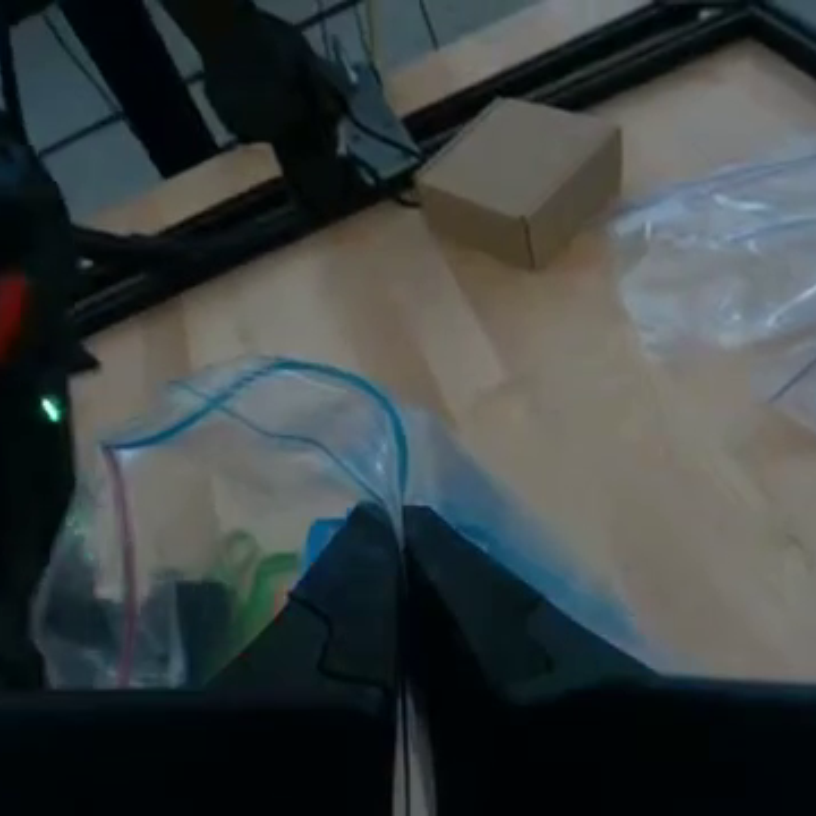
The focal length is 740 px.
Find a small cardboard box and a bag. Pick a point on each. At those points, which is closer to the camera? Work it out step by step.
Small cardboard box: pixel (520, 182), depth ≈ 50.6 cm
Bag: pixel (767, 250), depth ≈ 46.0 cm
Depths: 46.0 < 50.6
Closer to the camera: bag
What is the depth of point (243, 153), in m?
0.73
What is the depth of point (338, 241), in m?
0.61
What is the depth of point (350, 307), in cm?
56.7
